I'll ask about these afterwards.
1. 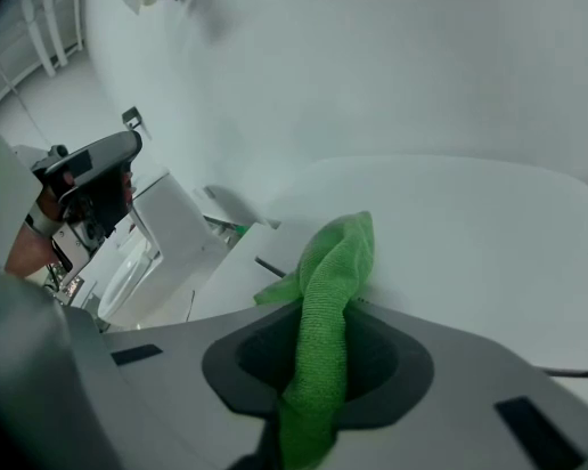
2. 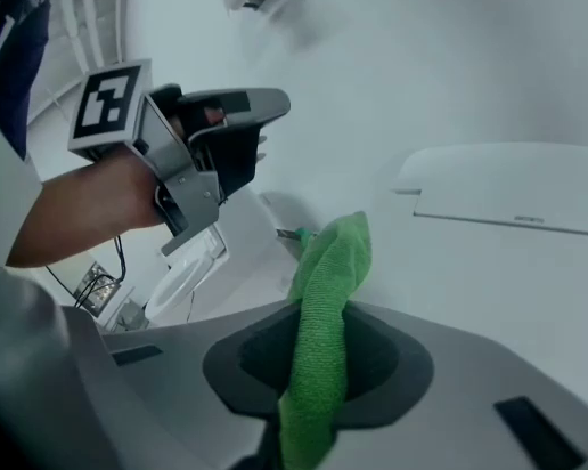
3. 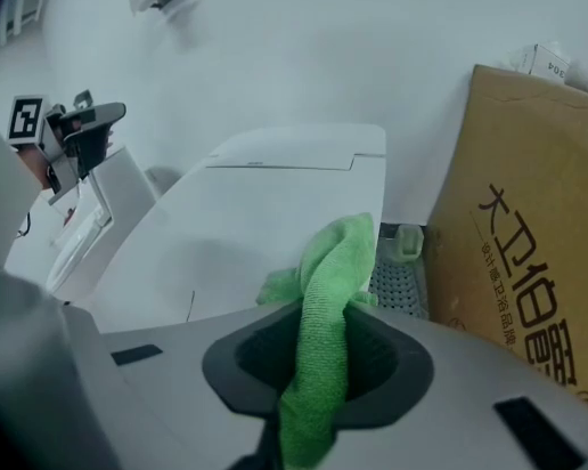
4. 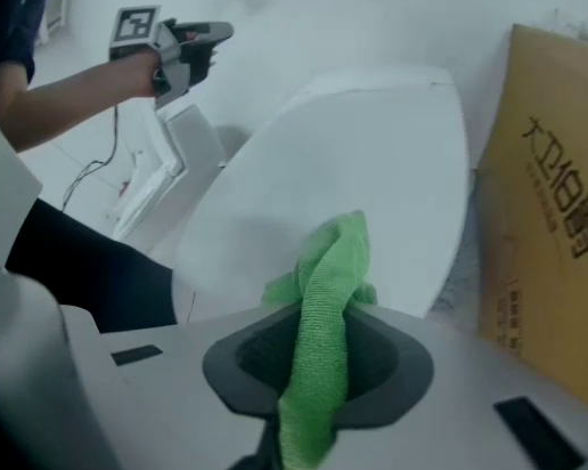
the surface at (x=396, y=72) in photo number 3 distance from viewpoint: 272 mm
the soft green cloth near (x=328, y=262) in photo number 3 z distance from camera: 106 mm
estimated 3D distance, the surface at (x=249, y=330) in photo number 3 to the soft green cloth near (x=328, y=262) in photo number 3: 58 mm
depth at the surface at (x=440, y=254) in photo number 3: 451 mm
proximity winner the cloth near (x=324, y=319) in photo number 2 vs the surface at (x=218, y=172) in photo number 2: The cloth near (x=324, y=319) in photo number 2
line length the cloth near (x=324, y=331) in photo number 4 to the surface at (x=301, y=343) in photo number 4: 15 mm
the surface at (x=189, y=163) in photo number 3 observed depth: 778 mm
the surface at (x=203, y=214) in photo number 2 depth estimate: 141 mm
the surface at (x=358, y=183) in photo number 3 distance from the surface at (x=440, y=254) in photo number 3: 482 mm
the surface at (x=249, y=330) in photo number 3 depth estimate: 71 mm
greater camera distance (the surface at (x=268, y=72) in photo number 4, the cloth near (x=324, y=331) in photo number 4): The surface at (x=268, y=72) in photo number 4
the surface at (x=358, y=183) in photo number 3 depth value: 208 mm
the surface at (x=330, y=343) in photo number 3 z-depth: 91 mm
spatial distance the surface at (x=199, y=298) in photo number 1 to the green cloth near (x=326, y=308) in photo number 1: 179 mm
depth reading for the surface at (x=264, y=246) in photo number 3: 187 mm
